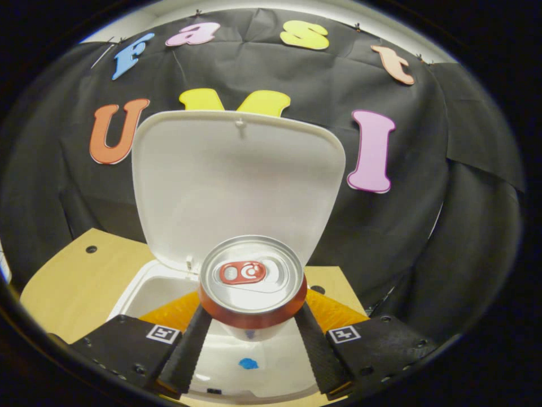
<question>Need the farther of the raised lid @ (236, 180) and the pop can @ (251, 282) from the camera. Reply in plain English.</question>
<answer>The raised lid.</answer>
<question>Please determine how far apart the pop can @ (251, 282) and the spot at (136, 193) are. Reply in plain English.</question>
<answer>Roughly 14.3 cm.</answer>
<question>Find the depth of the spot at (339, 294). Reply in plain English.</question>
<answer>Roughly 51.0 cm.</answer>
